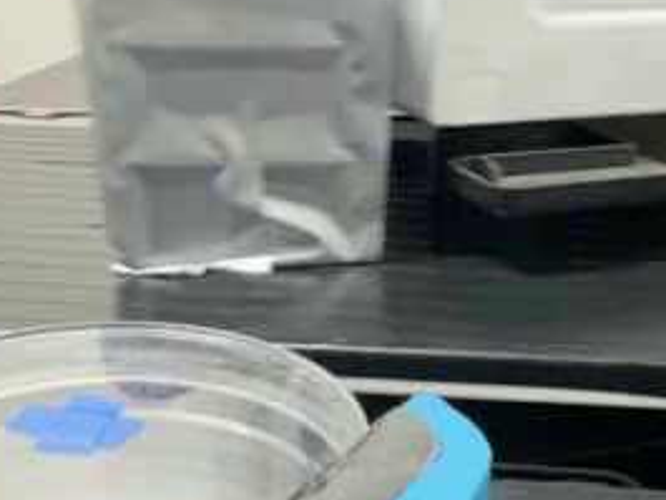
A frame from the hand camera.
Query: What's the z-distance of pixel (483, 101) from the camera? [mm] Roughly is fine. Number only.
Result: 368
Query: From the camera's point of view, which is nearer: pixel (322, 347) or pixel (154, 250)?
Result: pixel (322, 347)
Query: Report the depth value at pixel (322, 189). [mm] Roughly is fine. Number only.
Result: 355
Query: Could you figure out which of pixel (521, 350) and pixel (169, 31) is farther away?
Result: pixel (169, 31)
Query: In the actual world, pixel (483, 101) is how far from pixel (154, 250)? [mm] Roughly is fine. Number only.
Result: 119
